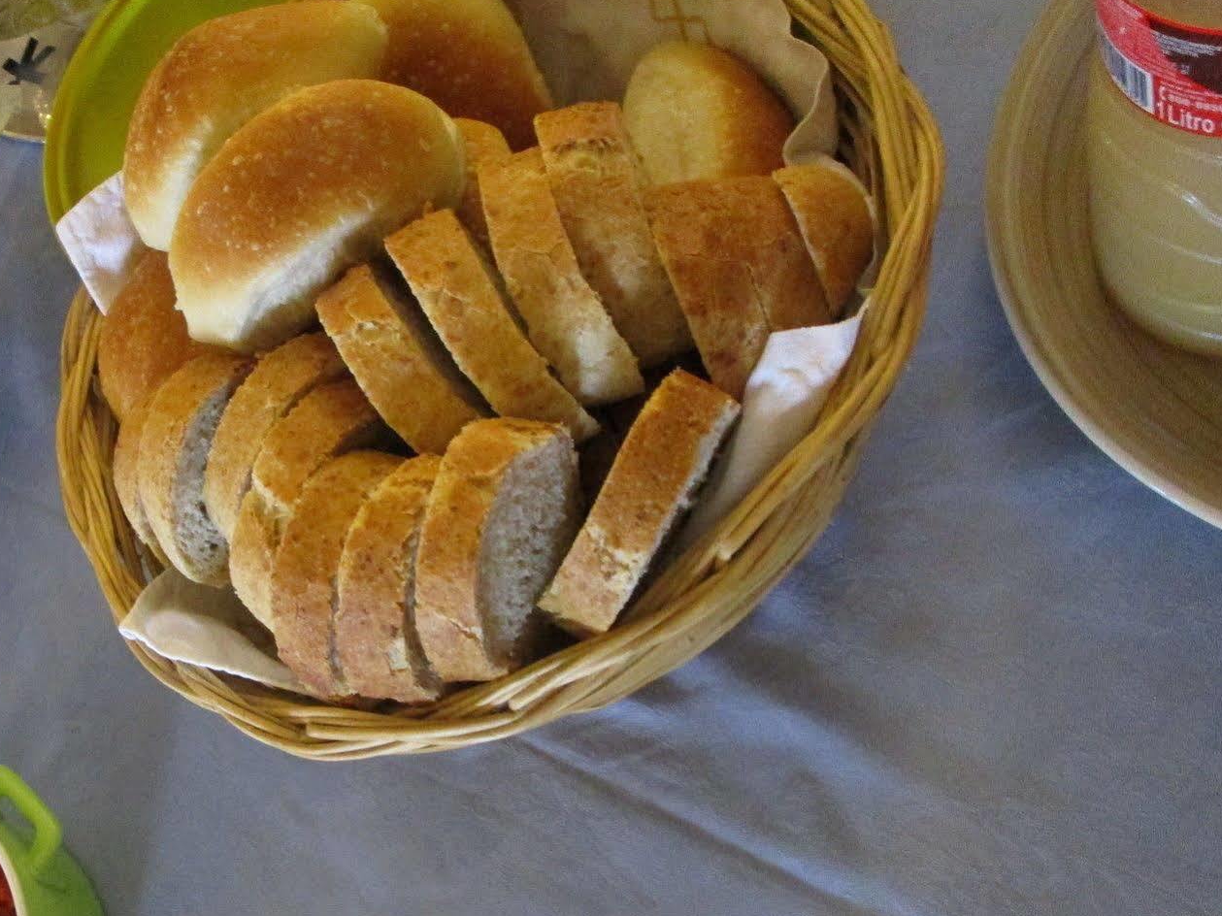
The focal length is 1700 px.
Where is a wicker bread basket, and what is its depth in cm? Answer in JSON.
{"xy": [715, 555], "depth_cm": 49.4}
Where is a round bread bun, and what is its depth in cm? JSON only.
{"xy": [306, 206], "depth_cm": 54.9}
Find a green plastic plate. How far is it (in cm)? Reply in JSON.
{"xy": [189, 0], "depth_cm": 75.5}
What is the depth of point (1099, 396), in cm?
52.7
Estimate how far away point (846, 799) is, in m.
0.55
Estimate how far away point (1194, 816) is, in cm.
50.7
